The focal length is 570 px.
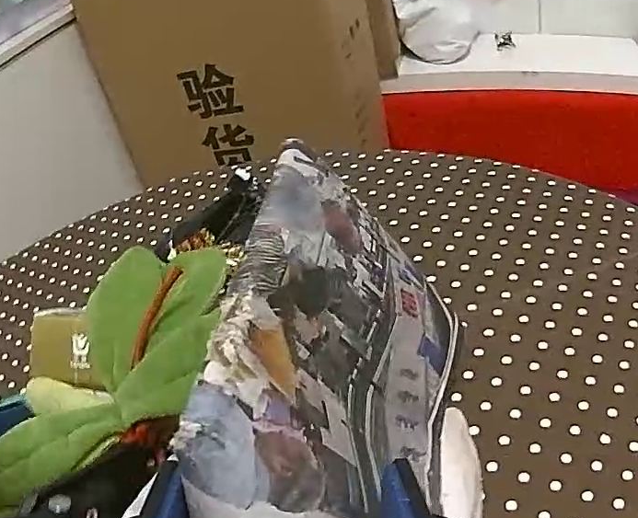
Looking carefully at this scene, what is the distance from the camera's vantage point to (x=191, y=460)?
0.312 ft

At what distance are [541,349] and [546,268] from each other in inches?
1.96

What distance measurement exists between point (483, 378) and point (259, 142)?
2.815 feet

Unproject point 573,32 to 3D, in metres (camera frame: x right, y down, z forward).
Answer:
(0.689, -0.634, 1.355)

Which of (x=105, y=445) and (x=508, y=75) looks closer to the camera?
(x=105, y=445)

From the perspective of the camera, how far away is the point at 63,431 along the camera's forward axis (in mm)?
181

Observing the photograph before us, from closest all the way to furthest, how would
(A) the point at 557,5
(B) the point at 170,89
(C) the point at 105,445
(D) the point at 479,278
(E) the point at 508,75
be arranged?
(C) the point at 105,445
(D) the point at 479,278
(B) the point at 170,89
(E) the point at 508,75
(A) the point at 557,5

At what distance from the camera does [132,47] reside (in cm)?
92.0

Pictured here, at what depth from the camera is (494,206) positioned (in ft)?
0.946

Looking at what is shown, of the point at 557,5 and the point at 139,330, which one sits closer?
the point at 139,330

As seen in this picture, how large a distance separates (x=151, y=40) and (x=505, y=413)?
0.907 m

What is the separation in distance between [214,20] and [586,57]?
89.4 cm

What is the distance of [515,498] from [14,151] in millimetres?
885

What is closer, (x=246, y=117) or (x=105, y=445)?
(x=105, y=445)

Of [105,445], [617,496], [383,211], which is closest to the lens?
[617,496]

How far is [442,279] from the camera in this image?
0.252 meters

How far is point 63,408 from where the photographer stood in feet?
0.623

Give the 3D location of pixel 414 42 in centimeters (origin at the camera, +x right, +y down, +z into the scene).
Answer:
(23.1, -52.2, 128.4)

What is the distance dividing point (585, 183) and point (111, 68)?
1065 mm

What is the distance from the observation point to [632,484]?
0.519ft

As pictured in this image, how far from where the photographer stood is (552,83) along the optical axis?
3.866 feet

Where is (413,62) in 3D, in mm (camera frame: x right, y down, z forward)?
(229, -477, 1300)

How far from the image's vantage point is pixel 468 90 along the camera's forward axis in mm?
1237
